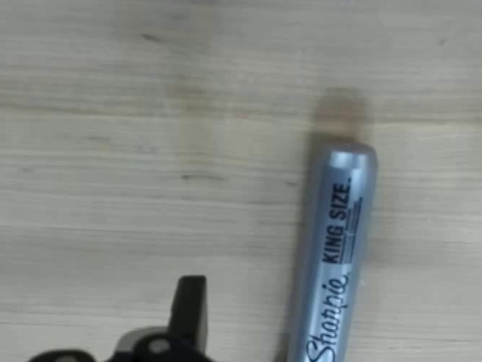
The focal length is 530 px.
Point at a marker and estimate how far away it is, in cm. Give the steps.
Pixel: (343, 174)
Edges: (297, 273), (357, 282)
Span in pixels = sqrt((357 - 297)^2 + (282 - 273)^2) = 61 px
Actual span: about 2.0 cm
Distance = focal length * actual span / span in pixels = 530 * 2.0 / 61 = 17.4 cm
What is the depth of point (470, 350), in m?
0.211
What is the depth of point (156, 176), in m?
0.186
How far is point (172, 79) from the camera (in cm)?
17.2
